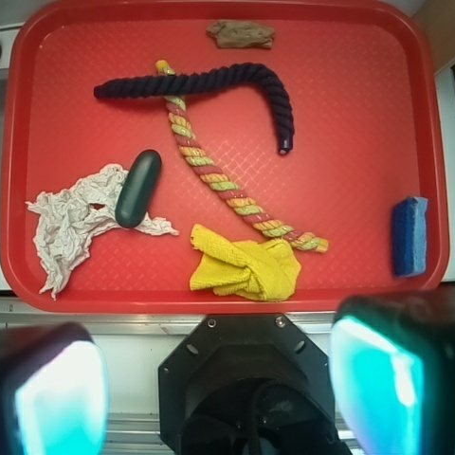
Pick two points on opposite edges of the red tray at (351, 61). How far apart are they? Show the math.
Real span ≈ 39.7 cm
Edge pixels: (3, 156), (442, 156)
Apparent span = 442 - 3 = 439 px
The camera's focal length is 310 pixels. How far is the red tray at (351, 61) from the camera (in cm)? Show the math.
Distance from the camera = focal length * real span / apparent span = 310 * 39.7 / 439 = 28.0 cm
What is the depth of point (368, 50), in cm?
29.2
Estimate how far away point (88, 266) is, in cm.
27.4
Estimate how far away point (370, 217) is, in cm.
28.2
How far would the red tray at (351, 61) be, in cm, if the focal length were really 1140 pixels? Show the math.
Distance from the camera = focal length * real span / apparent span = 1140 * 39.7 / 439 = 103.1 cm
